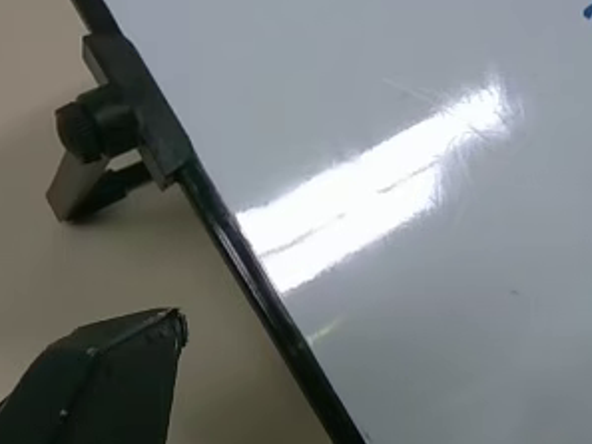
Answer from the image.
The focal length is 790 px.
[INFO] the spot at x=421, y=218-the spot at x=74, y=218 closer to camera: The spot at x=421, y=218.
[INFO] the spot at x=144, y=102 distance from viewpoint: 0.15 m.
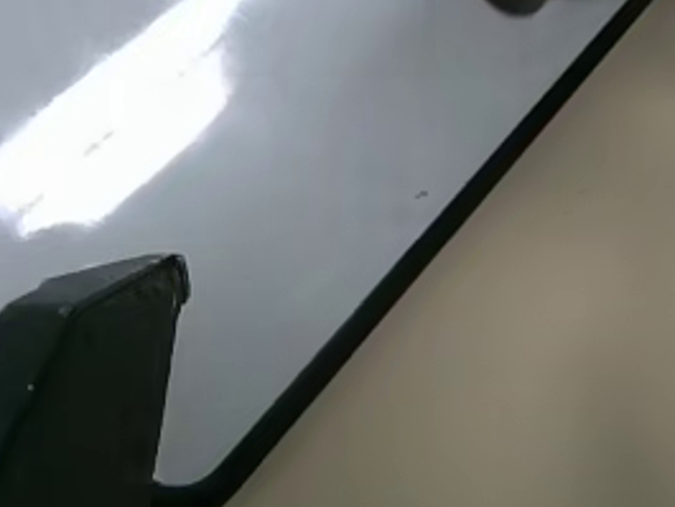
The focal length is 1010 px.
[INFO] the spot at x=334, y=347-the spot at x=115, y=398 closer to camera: The spot at x=115, y=398.
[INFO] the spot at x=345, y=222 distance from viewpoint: 0.17 m.
